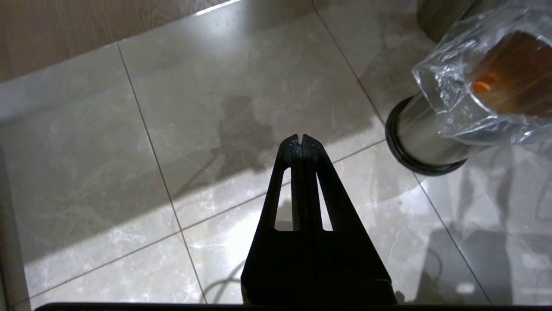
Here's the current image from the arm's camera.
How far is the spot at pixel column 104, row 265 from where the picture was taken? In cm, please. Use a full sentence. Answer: Relative to the camera, the spot at pixel column 104, row 265 sits at a depth of 68.6 cm.
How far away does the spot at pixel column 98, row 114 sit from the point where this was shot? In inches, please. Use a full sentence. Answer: Relative to the camera, the spot at pixel column 98, row 114 sits at a depth of 31.5 in.
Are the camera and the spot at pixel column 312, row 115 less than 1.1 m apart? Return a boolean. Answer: True
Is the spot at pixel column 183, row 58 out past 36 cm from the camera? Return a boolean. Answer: True
